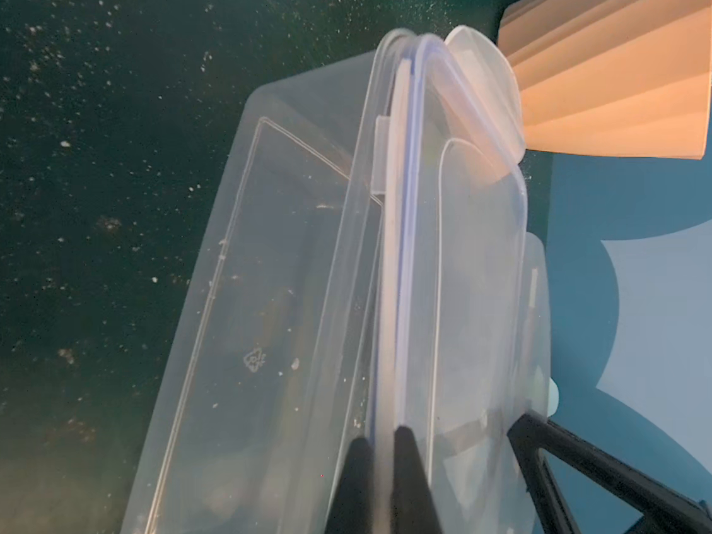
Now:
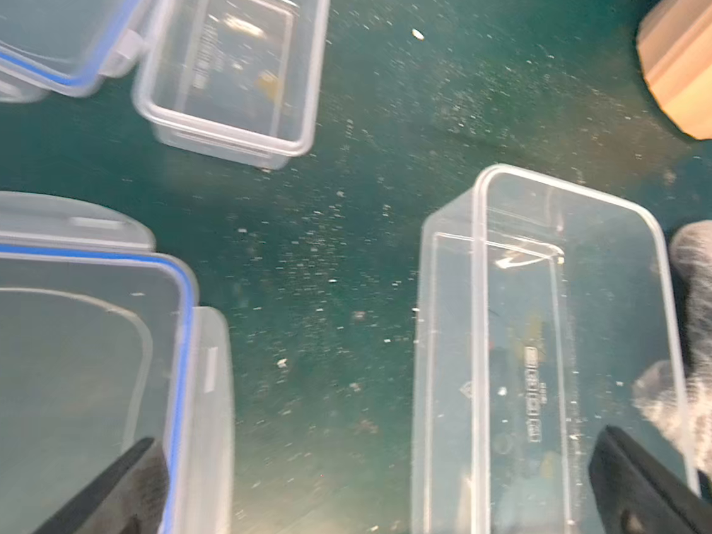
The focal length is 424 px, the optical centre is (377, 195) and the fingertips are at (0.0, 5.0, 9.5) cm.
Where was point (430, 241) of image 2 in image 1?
[251, 126]
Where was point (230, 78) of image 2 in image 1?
out of view
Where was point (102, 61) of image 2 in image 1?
out of view
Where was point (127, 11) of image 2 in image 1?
out of view
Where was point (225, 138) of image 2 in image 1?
out of view
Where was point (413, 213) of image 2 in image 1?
[243, 78]
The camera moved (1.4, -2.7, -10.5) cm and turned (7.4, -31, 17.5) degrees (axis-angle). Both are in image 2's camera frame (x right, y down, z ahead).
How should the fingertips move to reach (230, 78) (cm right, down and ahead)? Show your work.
In image 1: out of view, so can't triangulate
Estimated depth ≈ 26.4 cm
Right of the camera ≈ -9.2 cm
Down from the camera ≈ -6.8 cm
Offset = (right, down, depth) - fingertips = (-9.2, -6.8, 26.4) - (0.0, 5.0, 9.5) = (-9.2, -11.8, 16.9) cm
Between the fingers? no
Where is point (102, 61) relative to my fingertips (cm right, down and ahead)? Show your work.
In image 1: out of view, so can't triangulate
Estimated depth ≈ 23.0 cm
Right of the camera ≈ -15.0 cm
Down from the camera ≈ -6.9 cm
Offset = (right, down, depth) - fingertips = (-15.0, -6.9, 23.0) - (0.0, 5.0, 9.5) = (-15.0, -11.9, 13.5) cm
Between the fingers? no
